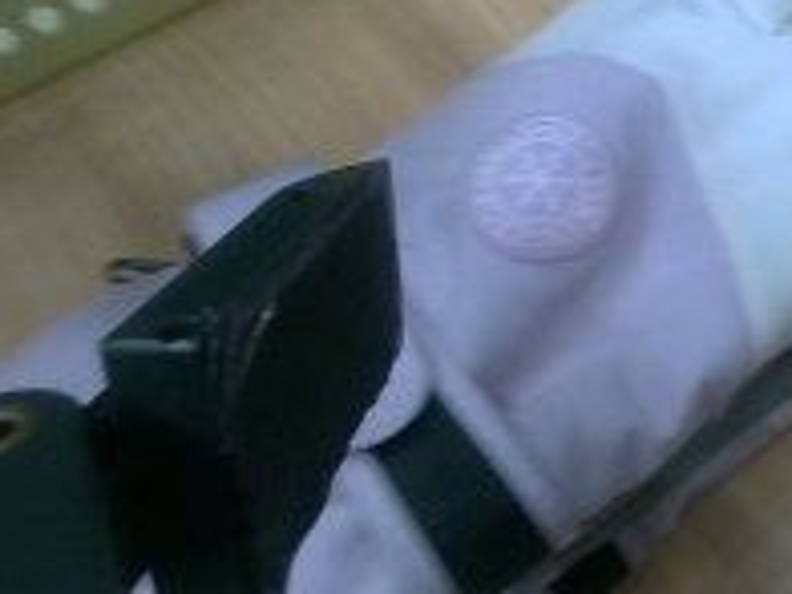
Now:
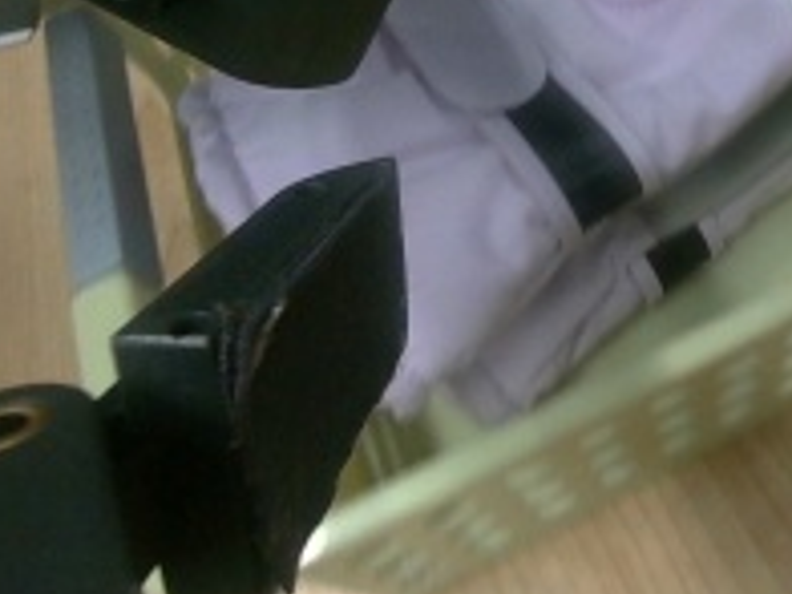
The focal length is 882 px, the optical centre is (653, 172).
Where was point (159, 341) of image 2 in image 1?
on the gripper
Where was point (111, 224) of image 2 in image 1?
out of view
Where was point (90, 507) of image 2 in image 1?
on the gripper
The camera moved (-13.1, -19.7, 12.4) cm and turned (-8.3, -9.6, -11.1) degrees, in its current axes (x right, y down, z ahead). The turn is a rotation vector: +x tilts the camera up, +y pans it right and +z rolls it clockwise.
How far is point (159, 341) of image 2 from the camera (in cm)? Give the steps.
Same point in image 1: it moves with the camera, so can't triangulate
Estimated depth ≈ 6.0 cm
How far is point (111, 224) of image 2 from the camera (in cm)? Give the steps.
Same point in image 1: out of view, so can't triangulate
Estimated depth ≈ 16.2 cm
